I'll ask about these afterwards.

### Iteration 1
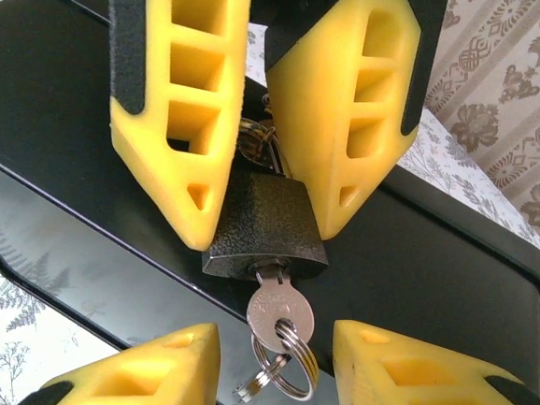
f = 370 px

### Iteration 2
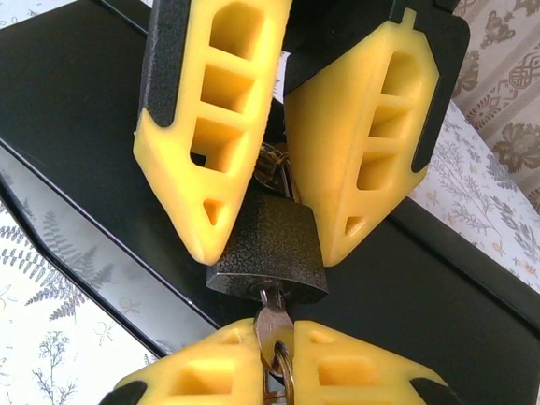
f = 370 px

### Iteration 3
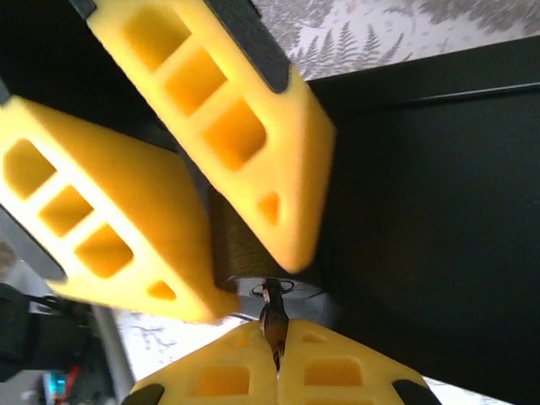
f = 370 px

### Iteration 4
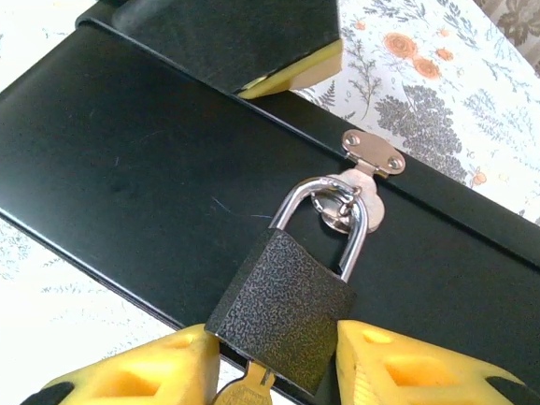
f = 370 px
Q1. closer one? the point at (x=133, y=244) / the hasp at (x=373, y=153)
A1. point at (x=133, y=244)

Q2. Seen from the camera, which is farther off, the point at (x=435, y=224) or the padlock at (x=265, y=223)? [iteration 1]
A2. point at (x=435, y=224)

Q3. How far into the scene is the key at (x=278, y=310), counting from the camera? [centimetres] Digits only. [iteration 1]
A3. 8.5

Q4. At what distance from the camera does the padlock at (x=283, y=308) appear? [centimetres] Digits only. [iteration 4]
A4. 8.6

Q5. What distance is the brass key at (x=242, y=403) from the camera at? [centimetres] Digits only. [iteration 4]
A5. 7.9

